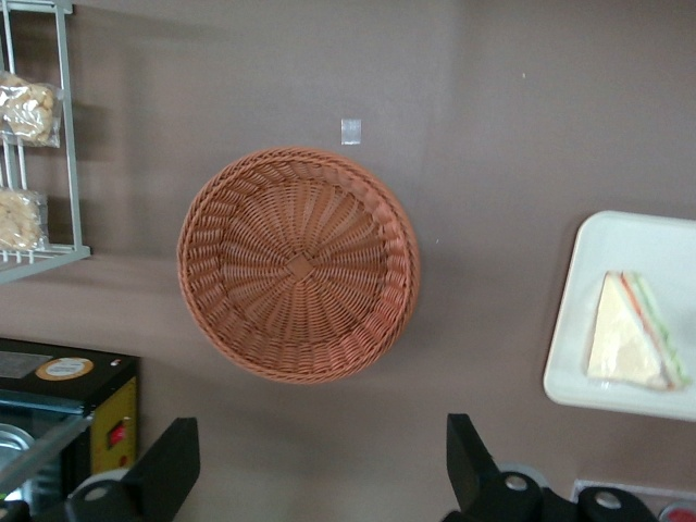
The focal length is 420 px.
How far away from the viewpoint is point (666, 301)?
0.548 m

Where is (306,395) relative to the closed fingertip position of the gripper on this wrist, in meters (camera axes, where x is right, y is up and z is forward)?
(-0.053, -0.132, 0.444)

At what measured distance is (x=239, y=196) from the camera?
0.526m

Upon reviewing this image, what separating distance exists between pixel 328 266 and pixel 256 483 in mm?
365

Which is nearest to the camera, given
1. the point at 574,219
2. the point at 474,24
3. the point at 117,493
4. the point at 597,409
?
the point at 117,493

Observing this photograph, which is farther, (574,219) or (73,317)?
(73,317)

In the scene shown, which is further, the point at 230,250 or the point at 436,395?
the point at 436,395

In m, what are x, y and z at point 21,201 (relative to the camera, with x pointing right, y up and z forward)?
(-0.364, 0.072, 0.462)

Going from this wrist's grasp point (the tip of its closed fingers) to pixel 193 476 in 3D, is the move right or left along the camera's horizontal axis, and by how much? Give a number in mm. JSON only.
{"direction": "left", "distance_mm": 40}

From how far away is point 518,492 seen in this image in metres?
0.097

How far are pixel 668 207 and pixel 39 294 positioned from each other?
85.2cm

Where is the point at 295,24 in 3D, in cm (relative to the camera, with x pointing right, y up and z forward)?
(-6.7, 29.2, 50.4)

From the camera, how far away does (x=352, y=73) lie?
0.512m

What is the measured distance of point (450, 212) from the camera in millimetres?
541

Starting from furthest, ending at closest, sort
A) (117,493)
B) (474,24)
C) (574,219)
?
(574,219) → (474,24) → (117,493)

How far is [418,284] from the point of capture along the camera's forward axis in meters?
0.508

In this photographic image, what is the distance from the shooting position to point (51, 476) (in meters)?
0.492

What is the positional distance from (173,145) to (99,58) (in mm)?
135

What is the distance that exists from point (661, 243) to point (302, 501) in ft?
2.044

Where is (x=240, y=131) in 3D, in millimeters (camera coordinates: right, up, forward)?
(-140, 173, 534)

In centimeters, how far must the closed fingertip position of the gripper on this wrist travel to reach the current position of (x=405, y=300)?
35.5

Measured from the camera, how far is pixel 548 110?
1.671ft

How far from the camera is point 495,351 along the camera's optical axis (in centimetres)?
57.8

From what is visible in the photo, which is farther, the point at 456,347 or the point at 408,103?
the point at 456,347

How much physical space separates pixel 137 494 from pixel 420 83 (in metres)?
0.511

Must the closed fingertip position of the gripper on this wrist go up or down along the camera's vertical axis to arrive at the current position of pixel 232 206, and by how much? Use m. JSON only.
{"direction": "up", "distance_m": 0.130}

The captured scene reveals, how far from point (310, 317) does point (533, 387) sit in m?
0.326
